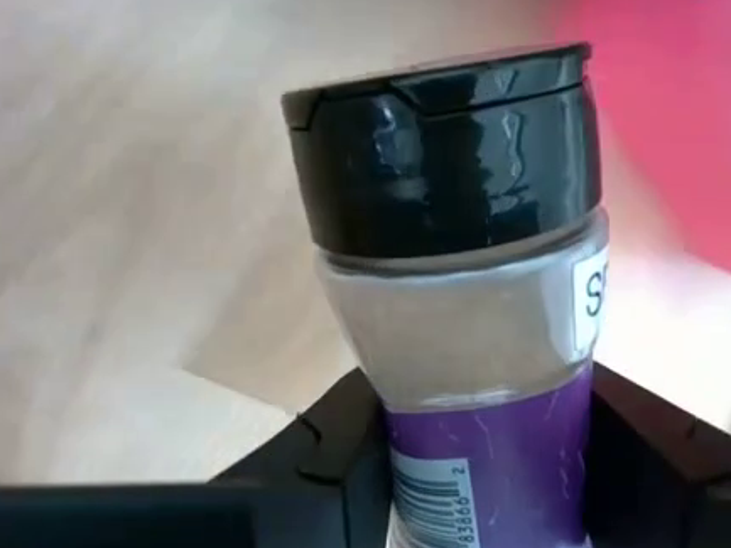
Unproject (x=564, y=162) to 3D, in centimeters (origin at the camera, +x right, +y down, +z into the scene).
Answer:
(2.4, -1.3, 6.3)

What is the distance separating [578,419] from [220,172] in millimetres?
109

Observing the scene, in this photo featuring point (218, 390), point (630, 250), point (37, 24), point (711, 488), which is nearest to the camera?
point (711, 488)

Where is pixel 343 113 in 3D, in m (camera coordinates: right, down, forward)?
(-0.002, -0.018, 0.063)

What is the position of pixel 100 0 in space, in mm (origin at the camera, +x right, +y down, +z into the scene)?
(-57, -60, 125)

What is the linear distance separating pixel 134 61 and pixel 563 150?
0.355 feet

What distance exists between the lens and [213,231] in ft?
0.491

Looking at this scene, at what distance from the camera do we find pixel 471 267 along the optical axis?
0.208 ft

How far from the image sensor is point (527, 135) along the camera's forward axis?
0.197 feet

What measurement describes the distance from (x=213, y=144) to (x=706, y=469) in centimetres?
12.8

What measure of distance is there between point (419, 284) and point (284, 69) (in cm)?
10.3

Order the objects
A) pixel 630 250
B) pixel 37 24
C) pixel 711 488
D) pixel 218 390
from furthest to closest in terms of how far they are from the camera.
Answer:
pixel 630 250 > pixel 218 390 > pixel 37 24 > pixel 711 488

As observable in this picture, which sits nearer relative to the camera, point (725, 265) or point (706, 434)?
point (706, 434)

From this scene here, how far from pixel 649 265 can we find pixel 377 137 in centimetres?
22.9

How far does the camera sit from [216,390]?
0.162 metres

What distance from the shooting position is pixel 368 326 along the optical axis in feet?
0.233

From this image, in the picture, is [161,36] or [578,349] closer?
[578,349]

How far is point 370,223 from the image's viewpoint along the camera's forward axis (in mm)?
65

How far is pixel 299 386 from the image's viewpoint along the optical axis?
0.572 feet

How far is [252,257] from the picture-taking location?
0.512 feet

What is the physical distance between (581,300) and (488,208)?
0.061 feet

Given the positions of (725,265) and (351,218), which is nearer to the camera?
(351,218)

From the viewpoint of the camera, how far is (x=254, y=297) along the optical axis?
0.524 ft
